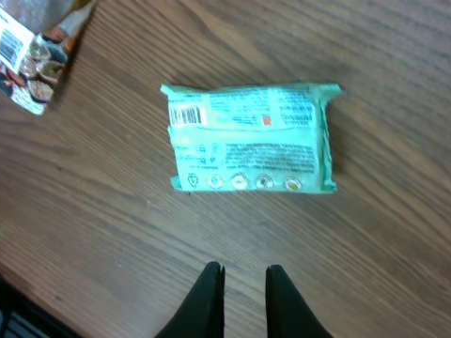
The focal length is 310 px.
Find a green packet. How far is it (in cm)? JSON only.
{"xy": [249, 132], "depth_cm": 20.1}
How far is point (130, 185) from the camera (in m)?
0.274
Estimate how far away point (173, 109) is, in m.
0.215
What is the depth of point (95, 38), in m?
0.243
